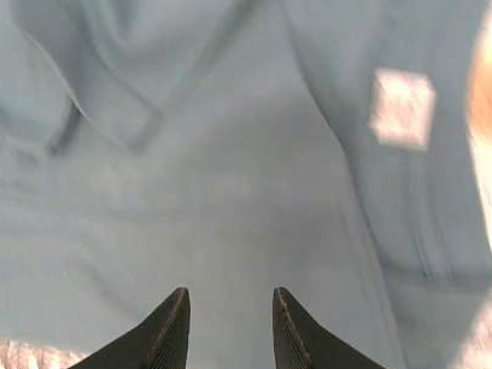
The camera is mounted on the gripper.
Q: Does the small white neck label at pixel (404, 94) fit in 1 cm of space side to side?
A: no
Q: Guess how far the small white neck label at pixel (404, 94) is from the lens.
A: ~0.204 m
